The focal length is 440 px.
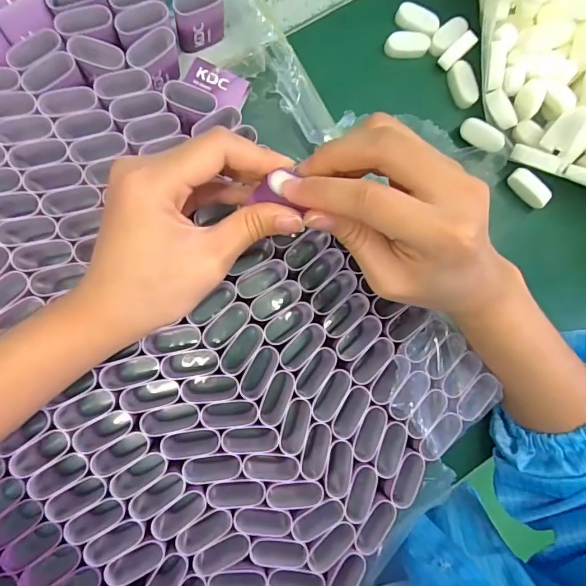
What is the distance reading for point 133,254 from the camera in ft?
0.650

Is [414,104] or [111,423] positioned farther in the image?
[414,104]

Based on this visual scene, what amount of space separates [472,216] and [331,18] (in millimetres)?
231

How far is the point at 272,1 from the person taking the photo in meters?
0.334

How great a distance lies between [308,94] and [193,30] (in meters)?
0.092

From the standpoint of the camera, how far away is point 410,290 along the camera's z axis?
8.84 inches

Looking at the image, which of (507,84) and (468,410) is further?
(507,84)

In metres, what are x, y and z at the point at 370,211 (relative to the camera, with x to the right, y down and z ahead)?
(0.034, -0.036, 0.196)

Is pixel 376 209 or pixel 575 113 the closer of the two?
pixel 376 209

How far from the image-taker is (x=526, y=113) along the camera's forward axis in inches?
13.51

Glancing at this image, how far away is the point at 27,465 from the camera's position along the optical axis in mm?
262

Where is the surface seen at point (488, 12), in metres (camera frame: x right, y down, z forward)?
(0.142, -0.204, 0.325)

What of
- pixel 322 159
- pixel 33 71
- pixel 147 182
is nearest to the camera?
pixel 147 182

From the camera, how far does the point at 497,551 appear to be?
0.301 metres

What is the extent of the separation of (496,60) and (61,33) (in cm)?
29.9

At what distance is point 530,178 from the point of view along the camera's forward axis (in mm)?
337

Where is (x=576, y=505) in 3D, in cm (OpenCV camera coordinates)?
(18.0, 13.4, 28.6)

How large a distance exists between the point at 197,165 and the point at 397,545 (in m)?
0.262

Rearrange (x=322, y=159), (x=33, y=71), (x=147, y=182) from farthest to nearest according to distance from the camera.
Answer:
(x=33, y=71) → (x=322, y=159) → (x=147, y=182)

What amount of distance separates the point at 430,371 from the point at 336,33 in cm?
26.1

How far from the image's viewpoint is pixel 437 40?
342mm

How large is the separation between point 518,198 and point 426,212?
0.203m

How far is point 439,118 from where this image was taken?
0.348 m
